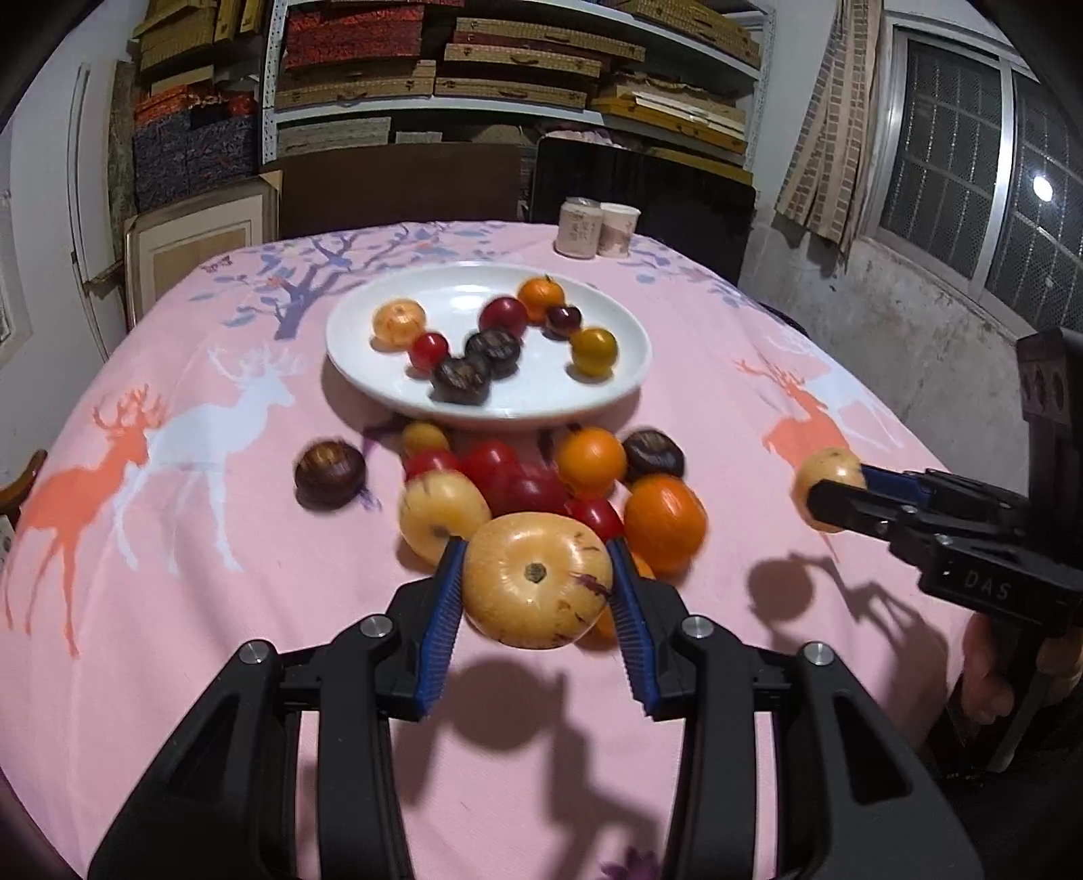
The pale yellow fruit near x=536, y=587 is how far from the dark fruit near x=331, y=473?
Around 14.9 centimeters.
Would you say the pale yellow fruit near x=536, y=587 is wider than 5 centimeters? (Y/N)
N.
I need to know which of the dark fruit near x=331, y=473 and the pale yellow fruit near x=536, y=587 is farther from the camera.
The dark fruit.
